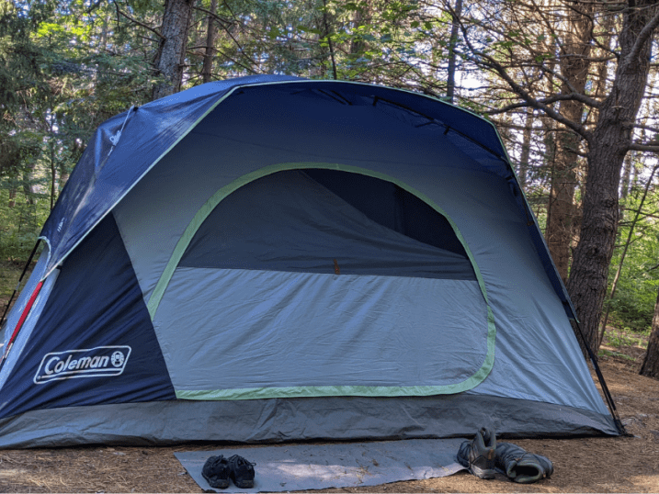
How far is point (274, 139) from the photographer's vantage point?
3.80 meters

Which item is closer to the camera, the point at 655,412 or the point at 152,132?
the point at 152,132

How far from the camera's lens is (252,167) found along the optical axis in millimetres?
3703

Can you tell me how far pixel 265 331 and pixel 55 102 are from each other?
17.0 ft

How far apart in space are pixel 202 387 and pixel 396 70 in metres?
4.32

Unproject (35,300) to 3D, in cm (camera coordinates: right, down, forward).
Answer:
(-159, 29, 316)

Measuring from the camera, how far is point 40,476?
2579 millimetres

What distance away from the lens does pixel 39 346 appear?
9.95 ft

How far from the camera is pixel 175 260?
3.39 m

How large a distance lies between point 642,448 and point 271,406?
237cm

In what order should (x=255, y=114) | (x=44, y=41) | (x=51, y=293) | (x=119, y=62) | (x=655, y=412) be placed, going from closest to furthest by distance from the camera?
(x=51, y=293)
(x=255, y=114)
(x=655, y=412)
(x=119, y=62)
(x=44, y=41)

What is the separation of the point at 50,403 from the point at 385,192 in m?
2.36

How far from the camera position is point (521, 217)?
13.6ft

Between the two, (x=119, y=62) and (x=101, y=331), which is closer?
(x=101, y=331)

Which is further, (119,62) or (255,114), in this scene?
(119,62)

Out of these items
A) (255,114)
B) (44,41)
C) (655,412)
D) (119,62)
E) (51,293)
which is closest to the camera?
(51,293)

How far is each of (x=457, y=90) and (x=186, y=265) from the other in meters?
3.85

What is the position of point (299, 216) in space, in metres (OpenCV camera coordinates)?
(-0.19, -0.20, 3.73)

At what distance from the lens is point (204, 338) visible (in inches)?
131

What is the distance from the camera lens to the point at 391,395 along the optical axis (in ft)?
11.4

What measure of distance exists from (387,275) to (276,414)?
1.14 meters

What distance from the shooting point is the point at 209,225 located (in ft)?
11.6

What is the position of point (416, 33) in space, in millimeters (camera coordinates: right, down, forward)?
(963, -2350, 6284)
